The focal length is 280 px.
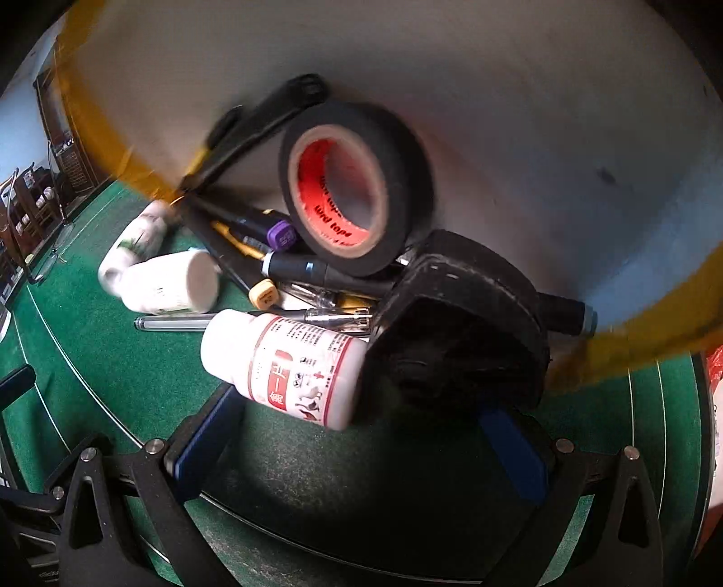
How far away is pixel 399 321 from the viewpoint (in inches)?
2.83

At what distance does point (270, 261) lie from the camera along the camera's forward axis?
11.9 cm

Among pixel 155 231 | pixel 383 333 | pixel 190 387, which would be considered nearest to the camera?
pixel 383 333

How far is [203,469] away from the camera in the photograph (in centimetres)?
7.0

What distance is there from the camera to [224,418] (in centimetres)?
9.2

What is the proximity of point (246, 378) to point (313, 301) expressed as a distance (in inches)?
1.89

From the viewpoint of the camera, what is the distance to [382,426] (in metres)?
0.106

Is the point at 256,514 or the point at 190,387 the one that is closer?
the point at 256,514

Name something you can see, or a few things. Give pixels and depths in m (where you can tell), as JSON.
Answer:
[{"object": "red label", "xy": [289, 366], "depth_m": 0.086}, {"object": "black tape roll", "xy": [357, 185]}, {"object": "black rounded block", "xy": [452, 334]}]

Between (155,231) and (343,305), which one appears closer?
(343,305)

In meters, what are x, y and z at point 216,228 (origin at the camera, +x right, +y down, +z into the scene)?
(-0.081, -0.043, 0.137)

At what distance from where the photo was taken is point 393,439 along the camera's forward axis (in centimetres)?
10.3

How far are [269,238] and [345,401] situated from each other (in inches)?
3.10

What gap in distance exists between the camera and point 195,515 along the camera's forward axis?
0.077 m

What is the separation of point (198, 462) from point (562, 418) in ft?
0.505

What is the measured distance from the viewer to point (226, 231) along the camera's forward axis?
0.442 ft

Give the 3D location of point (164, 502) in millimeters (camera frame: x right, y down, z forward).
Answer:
(-48, 49, 42)
